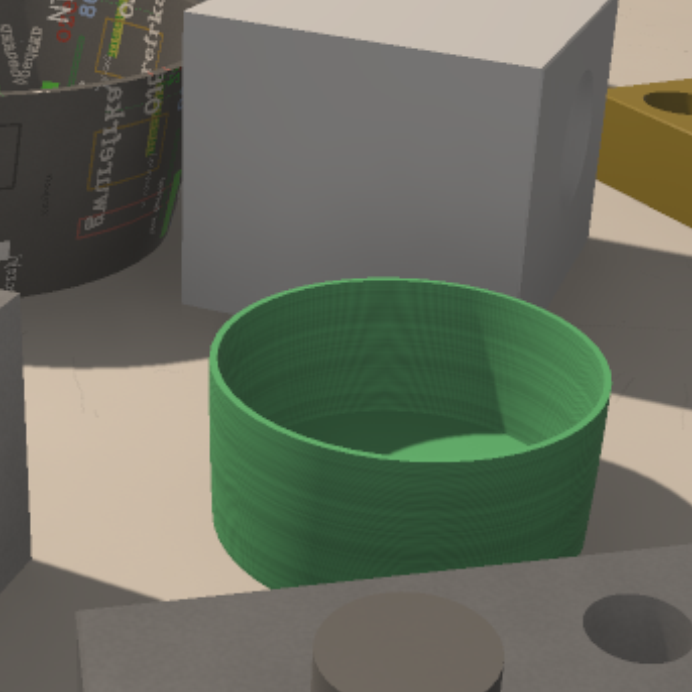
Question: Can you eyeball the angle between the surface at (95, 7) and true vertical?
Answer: approximately 13 degrees

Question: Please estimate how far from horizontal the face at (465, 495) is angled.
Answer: approximately 89 degrees

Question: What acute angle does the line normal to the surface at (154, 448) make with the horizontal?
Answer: approximately 90 degrees

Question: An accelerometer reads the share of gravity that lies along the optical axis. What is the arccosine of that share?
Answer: approximately 64 degrees

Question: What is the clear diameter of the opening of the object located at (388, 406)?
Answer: approximately 63 millimetres

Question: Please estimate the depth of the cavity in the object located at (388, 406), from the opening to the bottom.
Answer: approximately 27 millimetres

